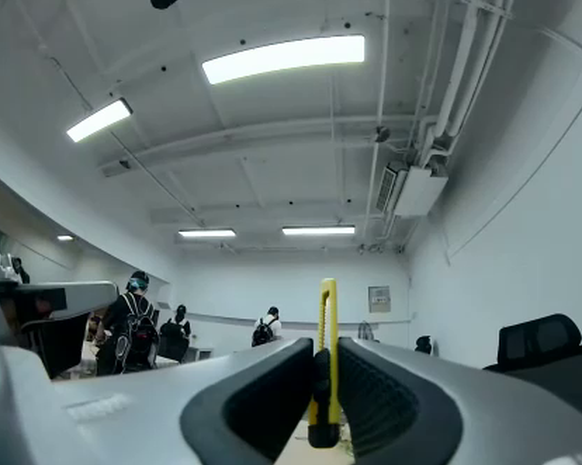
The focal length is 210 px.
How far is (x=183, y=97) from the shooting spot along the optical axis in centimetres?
238.4

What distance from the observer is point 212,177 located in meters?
3.62

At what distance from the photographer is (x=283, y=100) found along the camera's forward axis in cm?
232.7

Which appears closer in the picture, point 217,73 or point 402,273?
point 217,73

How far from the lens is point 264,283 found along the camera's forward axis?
16.387 ft

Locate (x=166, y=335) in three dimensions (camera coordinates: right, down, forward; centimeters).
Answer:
(-173.8, 138.7, 261.0)

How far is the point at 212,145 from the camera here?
9.847ft

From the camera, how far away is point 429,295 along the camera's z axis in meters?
3.11

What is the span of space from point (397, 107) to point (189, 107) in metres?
2.67

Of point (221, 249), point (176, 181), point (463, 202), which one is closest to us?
point (463, 202)

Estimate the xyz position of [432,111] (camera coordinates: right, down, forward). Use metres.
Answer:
(1.545, -1.383, 1.860)

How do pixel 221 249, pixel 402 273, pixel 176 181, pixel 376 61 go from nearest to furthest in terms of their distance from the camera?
pixel 376 61 < pixel 176 181 < pixel 402 273 < pixel 221 249

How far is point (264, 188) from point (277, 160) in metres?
0.73

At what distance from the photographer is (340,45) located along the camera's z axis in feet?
3.77

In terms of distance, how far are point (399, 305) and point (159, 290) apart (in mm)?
6010

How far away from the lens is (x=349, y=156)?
290.4 centimetres

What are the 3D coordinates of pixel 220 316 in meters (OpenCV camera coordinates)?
(-1.736, 2.008, 4.883)

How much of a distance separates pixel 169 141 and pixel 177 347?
117.90 inches

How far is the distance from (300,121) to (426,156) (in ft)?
5.07

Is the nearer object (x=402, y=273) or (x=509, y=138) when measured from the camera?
(x=509, y=138)

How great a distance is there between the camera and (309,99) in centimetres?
226.4

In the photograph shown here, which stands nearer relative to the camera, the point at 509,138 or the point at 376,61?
the point at 509,138

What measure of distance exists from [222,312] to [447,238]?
193.37 inches
